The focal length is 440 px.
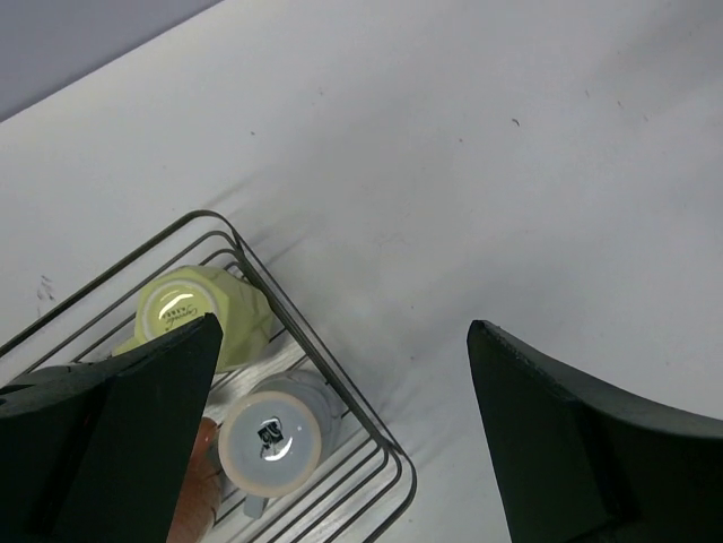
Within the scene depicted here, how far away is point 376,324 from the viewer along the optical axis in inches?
16.40

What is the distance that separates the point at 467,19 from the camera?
469 millimetres

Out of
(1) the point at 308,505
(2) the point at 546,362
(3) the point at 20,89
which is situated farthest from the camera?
(3) the point at 20,89

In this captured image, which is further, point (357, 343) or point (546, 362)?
point (357, 343)

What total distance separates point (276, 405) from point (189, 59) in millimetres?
367

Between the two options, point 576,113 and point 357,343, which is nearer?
point 357,343

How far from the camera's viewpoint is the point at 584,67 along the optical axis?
1.528ft

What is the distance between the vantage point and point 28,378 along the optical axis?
28.5cm

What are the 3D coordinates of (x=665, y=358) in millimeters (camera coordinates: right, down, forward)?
(295, 80, 421)

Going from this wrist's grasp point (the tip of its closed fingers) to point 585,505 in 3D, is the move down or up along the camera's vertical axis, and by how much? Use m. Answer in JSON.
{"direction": "down", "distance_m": 0.021}

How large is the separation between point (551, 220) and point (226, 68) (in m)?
0.36

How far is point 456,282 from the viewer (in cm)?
42.5

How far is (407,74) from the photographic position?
0.46m

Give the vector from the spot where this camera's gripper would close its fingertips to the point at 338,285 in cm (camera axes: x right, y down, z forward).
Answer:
(-1.4, -0.7, 27.2)

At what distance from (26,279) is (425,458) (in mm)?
407

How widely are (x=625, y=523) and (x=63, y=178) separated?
1.663 feet

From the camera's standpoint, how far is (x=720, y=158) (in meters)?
0.46

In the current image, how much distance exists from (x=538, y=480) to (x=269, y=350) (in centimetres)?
33.9

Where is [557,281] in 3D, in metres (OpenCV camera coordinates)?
(0.192, 0.007, 0.429)

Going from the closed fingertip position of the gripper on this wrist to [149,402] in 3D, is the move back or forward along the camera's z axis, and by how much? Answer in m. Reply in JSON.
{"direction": "back", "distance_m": 0.048}

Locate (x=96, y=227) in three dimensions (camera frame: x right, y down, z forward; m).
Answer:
(-0.253, -0.045, 0.421)

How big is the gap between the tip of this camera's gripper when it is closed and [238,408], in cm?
17.0

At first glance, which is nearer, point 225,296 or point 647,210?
point 225,296

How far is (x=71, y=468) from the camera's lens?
0.245 feet

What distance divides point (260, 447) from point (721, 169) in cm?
52.0

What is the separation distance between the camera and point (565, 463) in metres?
0.08

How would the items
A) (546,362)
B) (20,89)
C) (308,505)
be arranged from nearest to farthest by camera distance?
(546,362) < (308,505) < (20,89)
